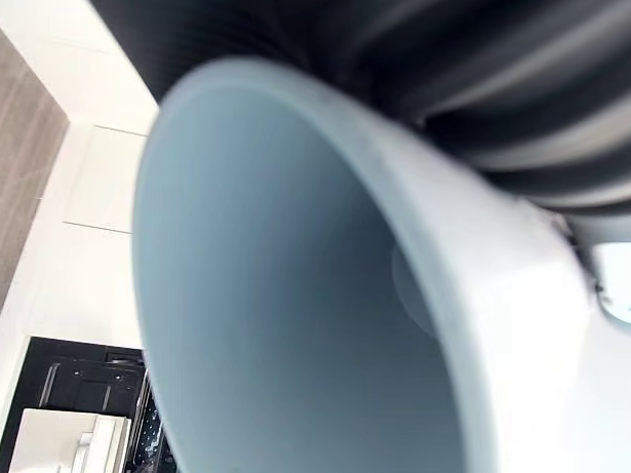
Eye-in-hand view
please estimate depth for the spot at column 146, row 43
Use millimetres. I'd say 66mm.
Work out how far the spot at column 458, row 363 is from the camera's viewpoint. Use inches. Depth: 1.7in.
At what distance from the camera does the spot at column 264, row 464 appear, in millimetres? Somewhere near 96mm.
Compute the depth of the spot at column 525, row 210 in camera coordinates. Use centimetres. 7.0cm or so.
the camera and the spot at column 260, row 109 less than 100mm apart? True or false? True
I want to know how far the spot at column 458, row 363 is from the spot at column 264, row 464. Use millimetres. I get 83mm.
